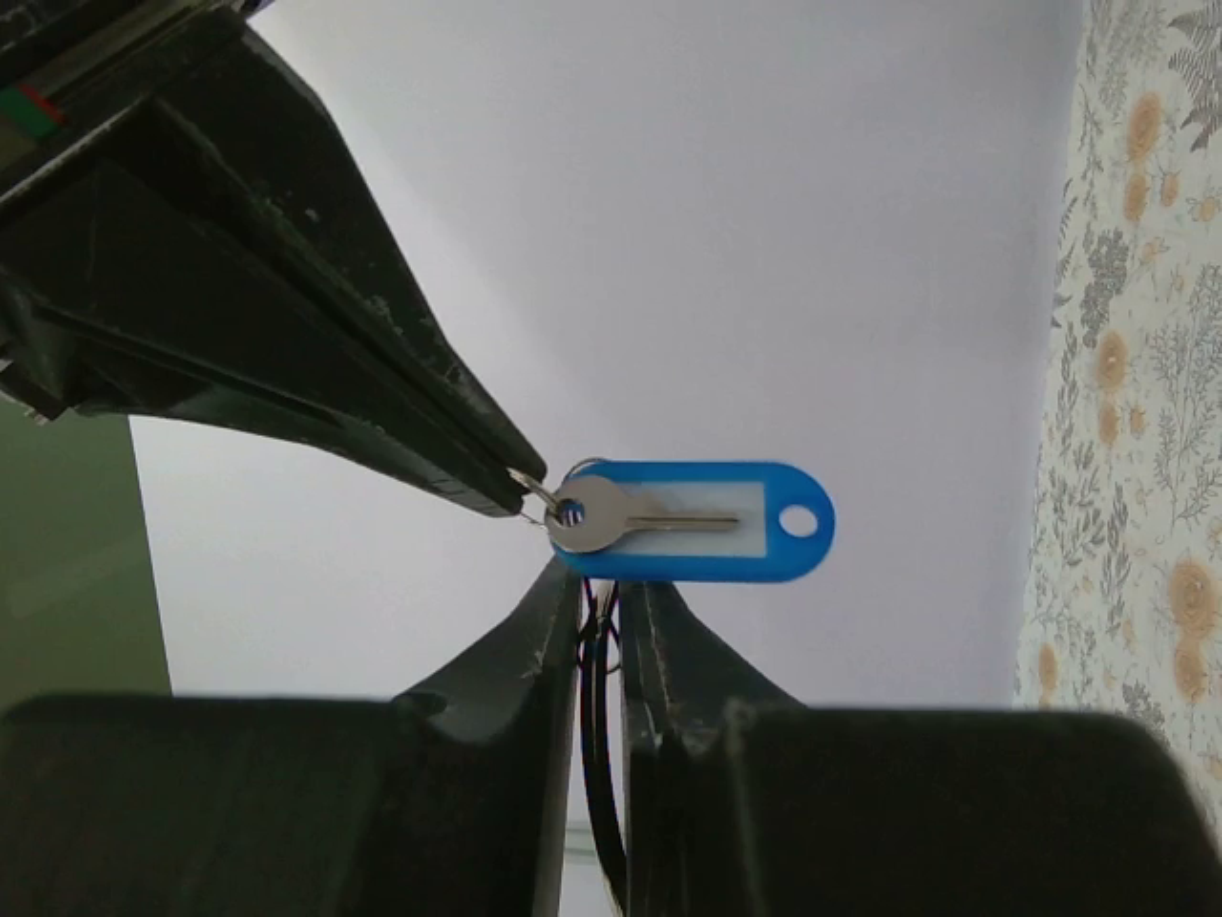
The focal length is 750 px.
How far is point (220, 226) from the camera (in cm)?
10.7
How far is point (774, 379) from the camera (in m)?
0.68
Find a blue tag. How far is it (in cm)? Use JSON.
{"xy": [757, 491], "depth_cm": 11.6}
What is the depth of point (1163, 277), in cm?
43.5
